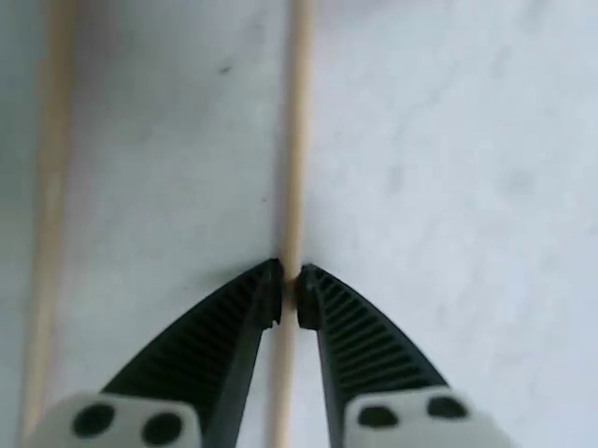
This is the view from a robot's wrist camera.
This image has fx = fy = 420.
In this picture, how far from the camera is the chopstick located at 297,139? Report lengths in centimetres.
Somewhere near 13.0 centimetres.
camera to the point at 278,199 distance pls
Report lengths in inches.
Depth: 5.3 inches.
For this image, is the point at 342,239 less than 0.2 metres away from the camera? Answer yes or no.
Yes.
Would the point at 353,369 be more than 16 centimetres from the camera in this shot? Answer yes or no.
No.
